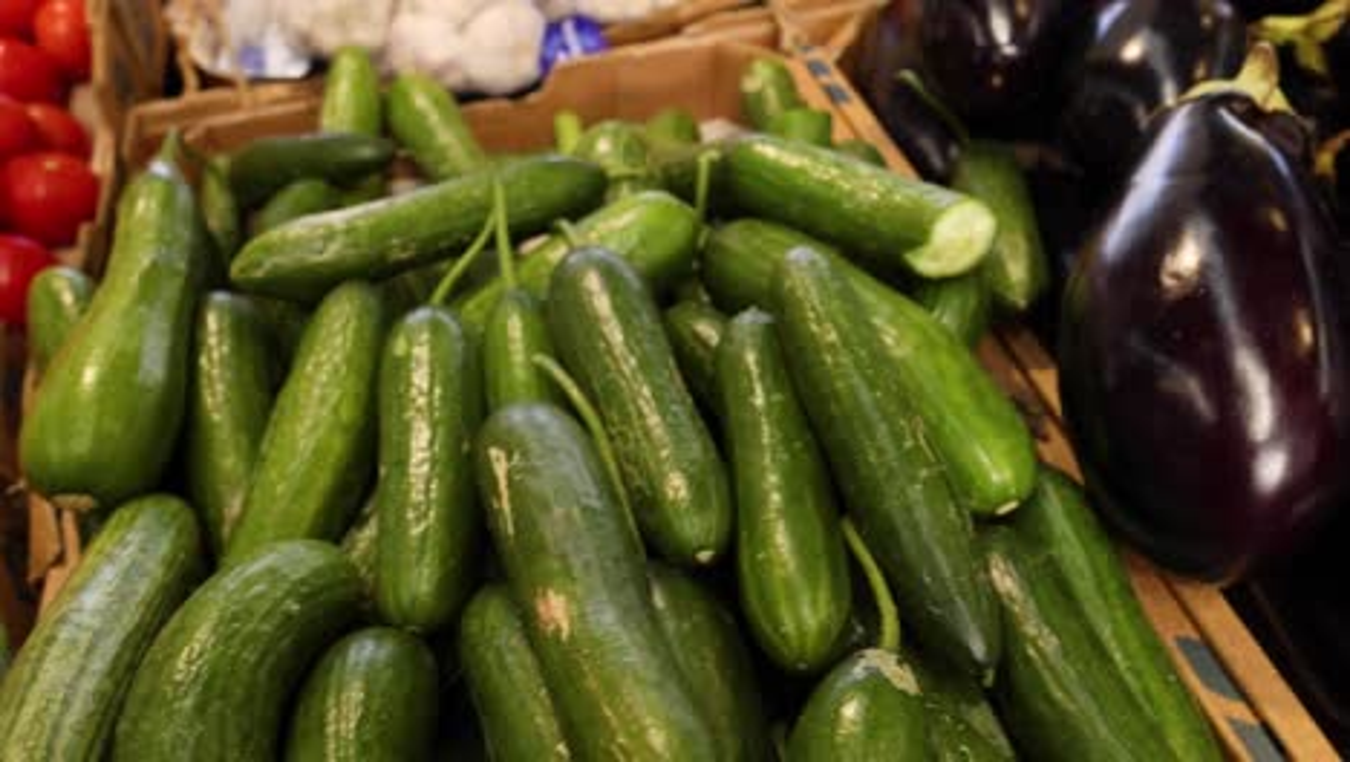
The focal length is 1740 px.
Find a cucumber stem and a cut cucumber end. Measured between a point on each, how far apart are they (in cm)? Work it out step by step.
Cucumber stem: pixel (595, 431), depth ≈ 51.9 cm
Cut cucumber end: pixel (956, 241), depth ≈ 59.7 cm
Difference in the image plane ≈ 13.6 cm
Depth difference = 59.7 - 51.9 = 7.8 cm
Total distance = √(difference in the image plane² + depth difference²) = √(13.6² + 7.8²) = 15.7 cm
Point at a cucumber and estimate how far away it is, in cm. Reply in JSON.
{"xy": [884, 463], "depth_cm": 50.3}
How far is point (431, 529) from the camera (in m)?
0.51
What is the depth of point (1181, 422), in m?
0.52
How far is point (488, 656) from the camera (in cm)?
47.9
